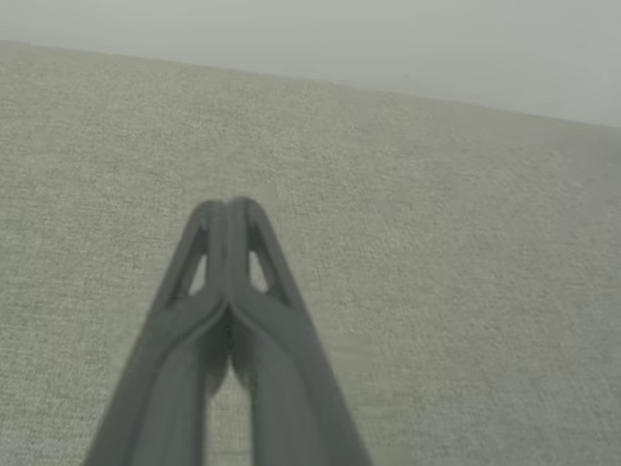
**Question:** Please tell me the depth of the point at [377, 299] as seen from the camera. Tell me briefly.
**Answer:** Depth: 27.6 centimetres.

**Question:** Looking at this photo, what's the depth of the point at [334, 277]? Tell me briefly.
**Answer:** 27.9 centimetres or so.

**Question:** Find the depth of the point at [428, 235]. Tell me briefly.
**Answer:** 31.9 centimetres.

